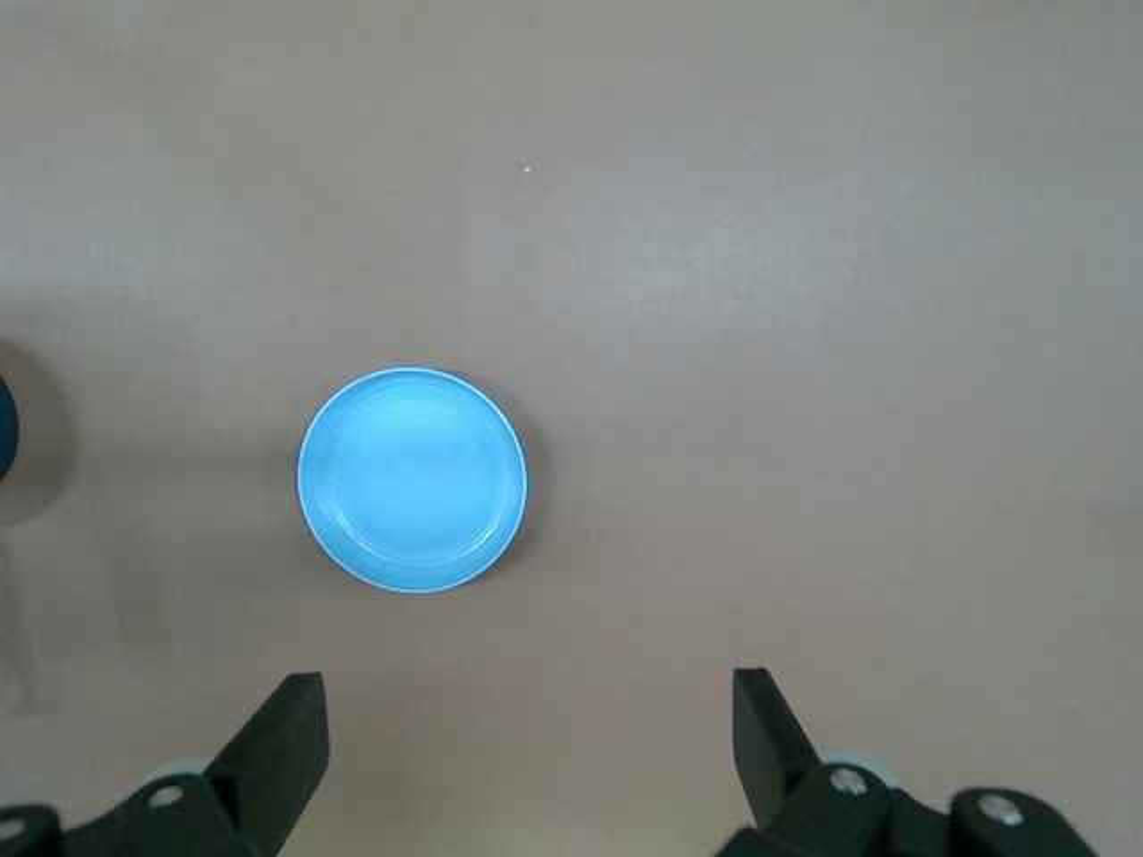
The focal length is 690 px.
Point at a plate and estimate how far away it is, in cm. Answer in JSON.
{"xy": [413, 481], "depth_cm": 60.5}
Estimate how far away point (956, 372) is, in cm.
59.6
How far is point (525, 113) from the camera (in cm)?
57.1
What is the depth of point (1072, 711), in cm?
63.5
